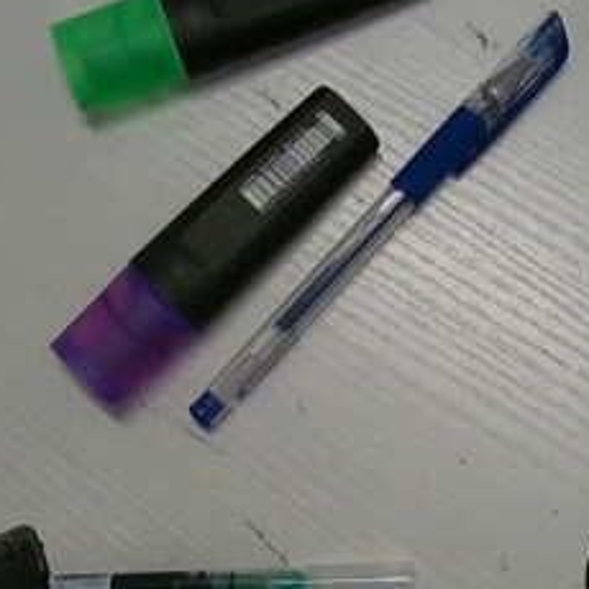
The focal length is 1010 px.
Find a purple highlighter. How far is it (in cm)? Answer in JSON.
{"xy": [195, 267], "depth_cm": 26.9}
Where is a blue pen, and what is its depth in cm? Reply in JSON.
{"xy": [487, 113], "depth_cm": 27.4}
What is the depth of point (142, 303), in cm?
26.8
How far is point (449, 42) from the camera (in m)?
0.283
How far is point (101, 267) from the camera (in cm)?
28.7
